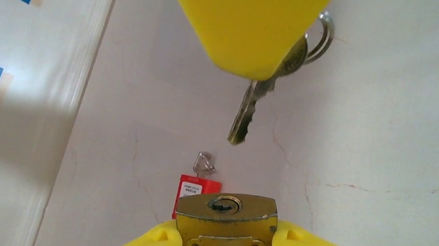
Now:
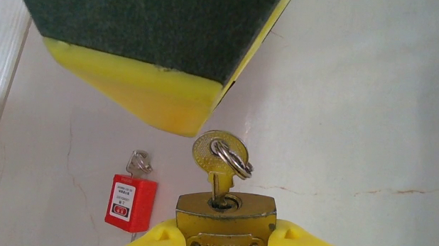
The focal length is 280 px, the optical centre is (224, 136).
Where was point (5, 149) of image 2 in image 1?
[76, 155]
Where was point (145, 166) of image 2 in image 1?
[210, 167]
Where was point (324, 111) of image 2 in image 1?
[393, 110]
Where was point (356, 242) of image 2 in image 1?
[437, 240]
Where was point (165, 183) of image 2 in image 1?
[228, 183]
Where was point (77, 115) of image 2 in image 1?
[142, 122]
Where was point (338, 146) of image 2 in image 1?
[411, 143]
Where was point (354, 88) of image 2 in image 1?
[426, 86]
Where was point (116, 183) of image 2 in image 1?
[183, 183]
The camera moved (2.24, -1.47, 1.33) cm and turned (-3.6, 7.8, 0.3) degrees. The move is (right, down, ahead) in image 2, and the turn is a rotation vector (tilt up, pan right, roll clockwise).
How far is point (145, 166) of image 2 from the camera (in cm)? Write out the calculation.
Match in image 1: (210, 167)
Lens distortion: small
Corrected for the turn = (210, 167) rotated by (3.6, -7.8, -0.3) degrees = (172, 150)
Shift in x = 172 - 145 = 27 px
Pixels from centre = 172 - 224 = -52 px
Depth = (focal length * move right - pixels from centre * move ahead) / shift = (280 * 2.24 - (-52) * 1.33) / 27 = (627.2 - (-69.16)) / 27 = 696.36 / 27 = 25.8 cm
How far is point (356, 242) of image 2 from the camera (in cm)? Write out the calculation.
Match in image 1: (437, 240)
Lens distortion: small
Corrected for the turn = (437, 240) rotated by (3.6, -7.8, -0.3) degrees = (379, 212)
Shift in y = 212 - 242 = -30 px
Pixels from centre = 212 - 136 = 76 px
Depth = (focal length * move down - pixels from centre * move ahead) / shift = (280 * (-1.47) - 76 * 1.33) / (-30) = (-411.6 - 101.08) / (-30) = -512.68 / (-30) = 17.1 cm
